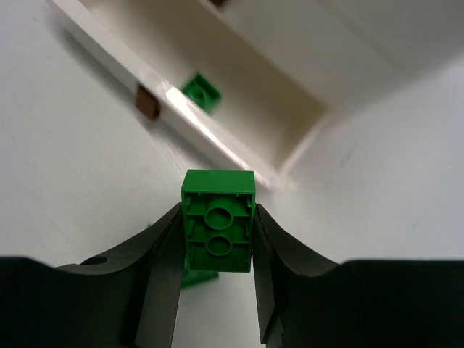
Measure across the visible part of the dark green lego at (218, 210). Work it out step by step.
Physical size ≈ 4.7 cm
Edges: (218, 170), (218, 270)
Apparent size = 270 - 170 = 100 px
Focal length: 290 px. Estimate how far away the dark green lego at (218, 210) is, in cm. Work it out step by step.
Depth = focal length · physical size / apparent size = 290 · 4.7 / 100 = 13.6 cm
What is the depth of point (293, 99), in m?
0.288
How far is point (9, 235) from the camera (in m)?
0.252
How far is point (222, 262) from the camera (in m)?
0.134
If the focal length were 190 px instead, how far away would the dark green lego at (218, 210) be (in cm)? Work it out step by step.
Depth = focal length · physical size / apparent size = 190 · 4.7 / 100 = 8.9 cm
